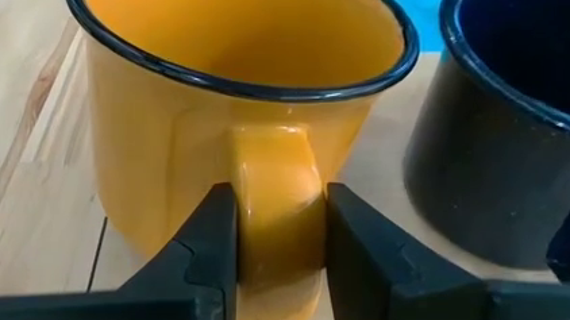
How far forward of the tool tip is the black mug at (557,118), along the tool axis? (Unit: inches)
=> 0.9 inches.
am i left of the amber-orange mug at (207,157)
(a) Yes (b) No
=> (b)
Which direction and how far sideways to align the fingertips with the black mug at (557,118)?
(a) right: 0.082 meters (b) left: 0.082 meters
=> (a)
